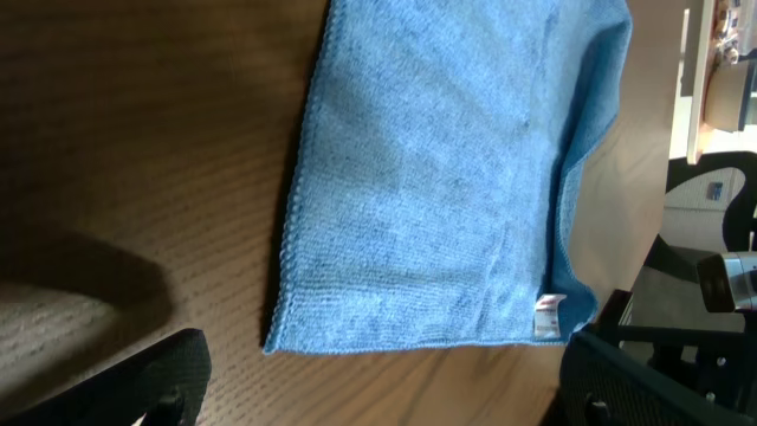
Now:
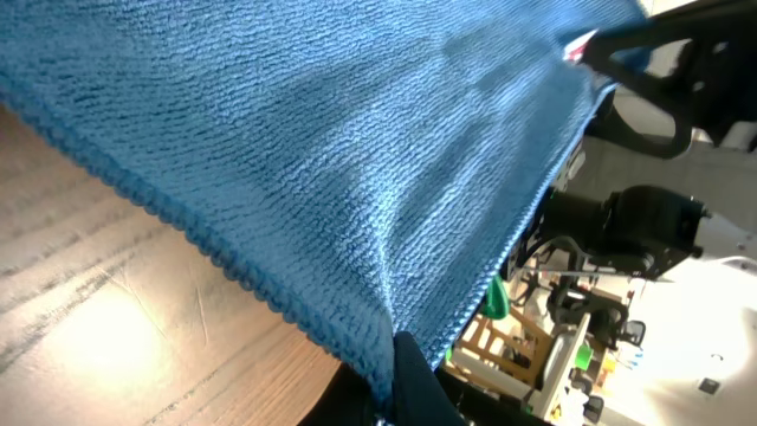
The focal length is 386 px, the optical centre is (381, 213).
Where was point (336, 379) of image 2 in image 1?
on the gripper
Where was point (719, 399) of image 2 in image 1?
out of view
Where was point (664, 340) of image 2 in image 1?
out of view
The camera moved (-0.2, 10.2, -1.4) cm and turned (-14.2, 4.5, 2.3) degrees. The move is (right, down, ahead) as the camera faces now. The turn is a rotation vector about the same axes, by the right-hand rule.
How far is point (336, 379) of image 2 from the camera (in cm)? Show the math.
Same point in image 1: it moves with the camera, so can't triangulate
Depth by eye ≈ 6.8 cm
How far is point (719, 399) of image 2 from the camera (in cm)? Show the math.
Same point in image 1: out of view, so can't triangulate
Depth by eye ≈ 276.4 cm
